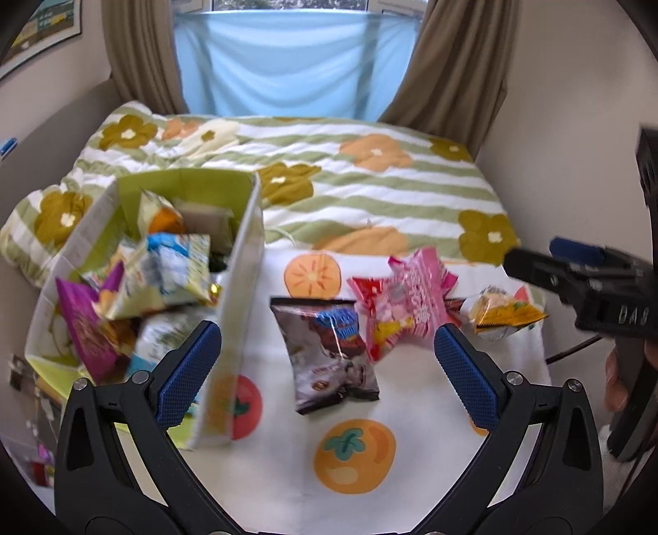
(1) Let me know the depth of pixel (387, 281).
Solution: 284mm
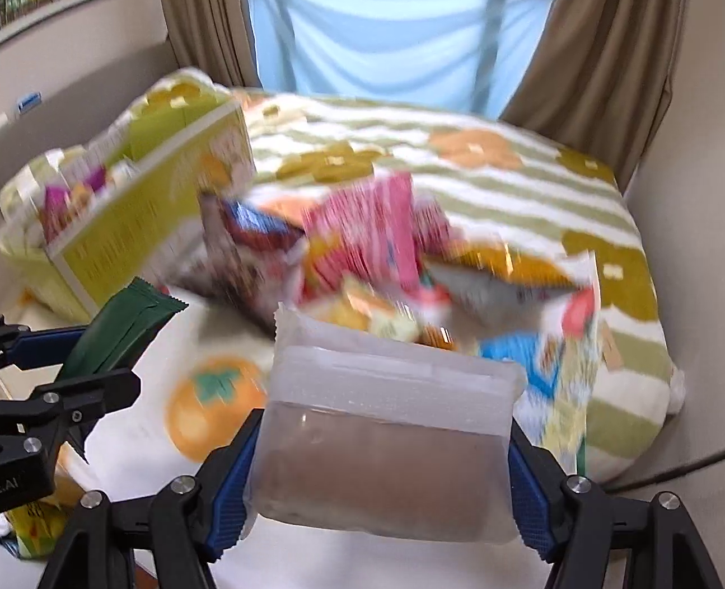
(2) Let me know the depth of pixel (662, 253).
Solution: 680mm
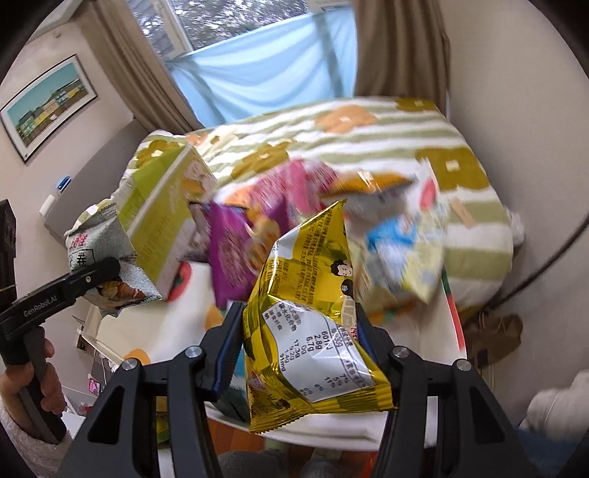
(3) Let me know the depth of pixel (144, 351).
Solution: 274mm
